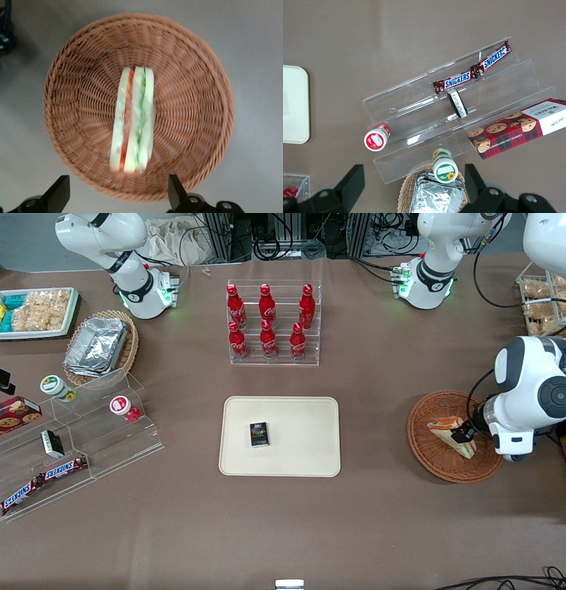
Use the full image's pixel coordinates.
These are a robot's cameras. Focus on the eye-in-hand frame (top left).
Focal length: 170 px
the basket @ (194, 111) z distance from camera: 29 cm
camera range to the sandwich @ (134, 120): 26 cm
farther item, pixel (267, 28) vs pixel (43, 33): pixel (43, 33)
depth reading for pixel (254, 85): 28 cm
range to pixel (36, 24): 30 cm
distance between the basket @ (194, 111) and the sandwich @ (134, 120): 10 cm
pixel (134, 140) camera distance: 26 cm
